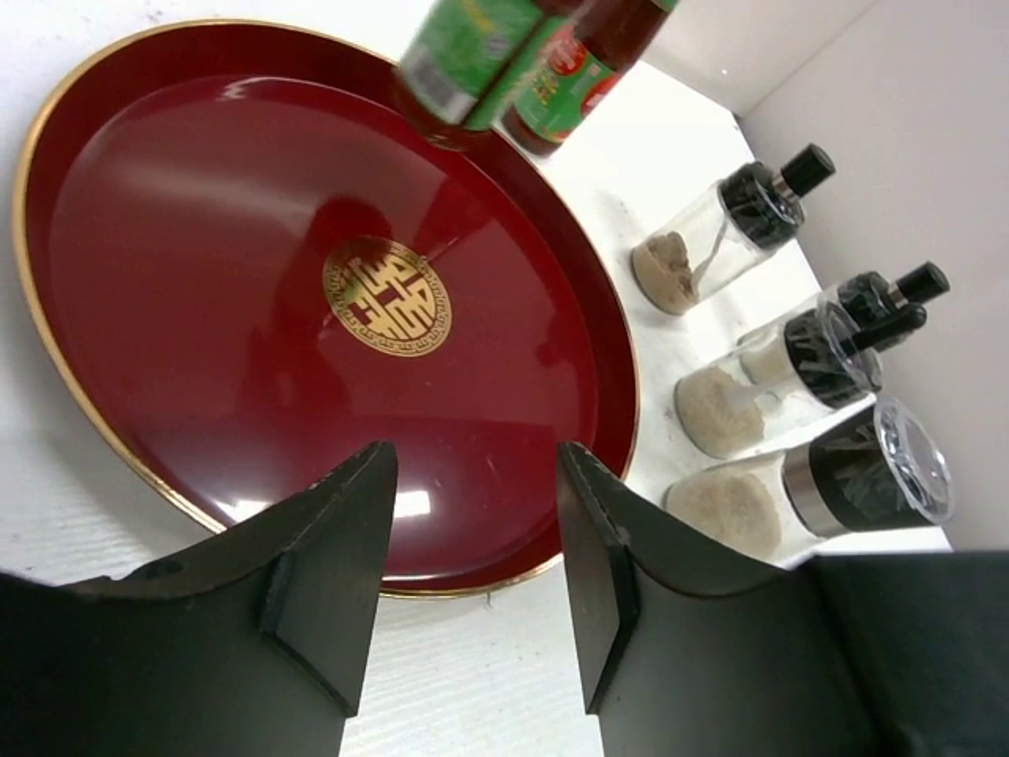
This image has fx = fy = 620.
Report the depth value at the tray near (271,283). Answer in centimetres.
27.2 centimetres.

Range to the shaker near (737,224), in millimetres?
402 millimetres.

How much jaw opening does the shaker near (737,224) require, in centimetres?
6.1 centimetres.

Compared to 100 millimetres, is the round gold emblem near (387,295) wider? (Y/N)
N.

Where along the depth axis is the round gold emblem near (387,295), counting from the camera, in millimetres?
309 millimetres.

